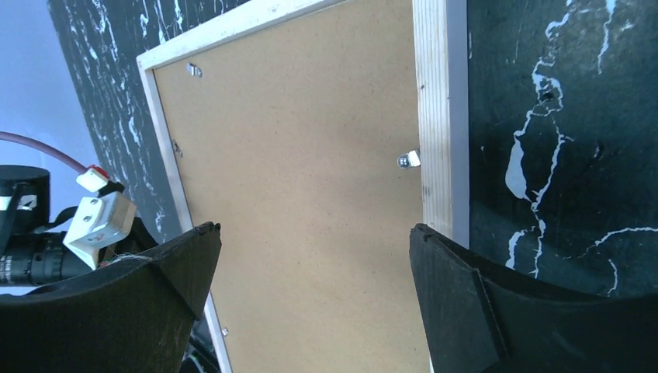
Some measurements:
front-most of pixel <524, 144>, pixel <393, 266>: pixel <524, 144>
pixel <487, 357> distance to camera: 77 millimeters
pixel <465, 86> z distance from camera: 154 millimeters
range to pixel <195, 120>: 344 millimeters
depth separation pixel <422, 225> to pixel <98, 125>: 453 millimeters
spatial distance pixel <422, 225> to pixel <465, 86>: 68 millimeters
